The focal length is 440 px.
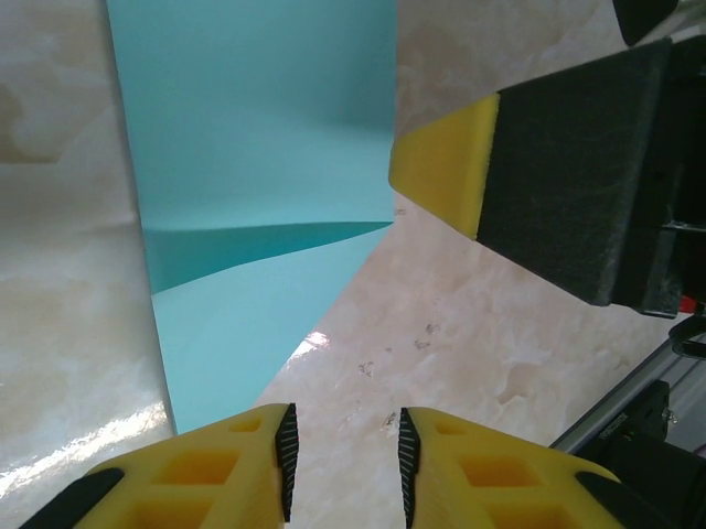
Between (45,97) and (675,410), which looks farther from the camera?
(675,410)

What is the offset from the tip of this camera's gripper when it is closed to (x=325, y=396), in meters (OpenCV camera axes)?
(-0.010, 0.027, 0.113)

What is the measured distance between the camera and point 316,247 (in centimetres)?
19.2

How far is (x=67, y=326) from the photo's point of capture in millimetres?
144

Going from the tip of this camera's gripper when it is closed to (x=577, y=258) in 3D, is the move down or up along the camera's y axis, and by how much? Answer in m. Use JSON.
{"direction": "up", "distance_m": 0.037}

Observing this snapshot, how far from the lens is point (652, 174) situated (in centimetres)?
9.9

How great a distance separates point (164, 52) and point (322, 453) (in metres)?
0.184

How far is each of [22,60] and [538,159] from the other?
148 millimetres

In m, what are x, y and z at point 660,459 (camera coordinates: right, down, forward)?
(0.253, 0.154, 0.345)

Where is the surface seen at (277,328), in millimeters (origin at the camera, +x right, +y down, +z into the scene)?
(-29, 26, 187)

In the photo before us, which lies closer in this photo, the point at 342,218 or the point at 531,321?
the point at 342,218

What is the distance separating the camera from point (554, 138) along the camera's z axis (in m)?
0.100

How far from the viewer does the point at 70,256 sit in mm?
141

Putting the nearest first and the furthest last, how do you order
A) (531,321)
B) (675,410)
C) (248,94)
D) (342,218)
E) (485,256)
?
(248,94), (342,218), (485,256), (531,321), (675,410)

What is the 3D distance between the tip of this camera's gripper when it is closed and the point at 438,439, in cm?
2.6

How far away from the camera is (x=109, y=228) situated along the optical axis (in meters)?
0.146

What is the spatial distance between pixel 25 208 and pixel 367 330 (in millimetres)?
146

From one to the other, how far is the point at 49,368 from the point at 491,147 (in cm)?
15.3

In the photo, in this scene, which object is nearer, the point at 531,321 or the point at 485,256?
the point at 485,256

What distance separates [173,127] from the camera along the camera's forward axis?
0.152 m

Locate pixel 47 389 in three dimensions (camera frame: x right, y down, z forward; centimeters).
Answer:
(-9.9, 4.0, 14.3)

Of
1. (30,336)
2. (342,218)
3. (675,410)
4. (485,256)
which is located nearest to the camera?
(30,336)

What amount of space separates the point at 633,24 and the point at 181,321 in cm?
19.3

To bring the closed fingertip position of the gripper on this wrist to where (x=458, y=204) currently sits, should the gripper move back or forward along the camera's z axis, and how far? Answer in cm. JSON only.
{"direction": "forward", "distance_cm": 1.8}

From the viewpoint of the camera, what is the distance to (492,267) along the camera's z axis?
0.263 metres

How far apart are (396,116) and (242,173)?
83 millimetres

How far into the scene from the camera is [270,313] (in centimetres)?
18.4
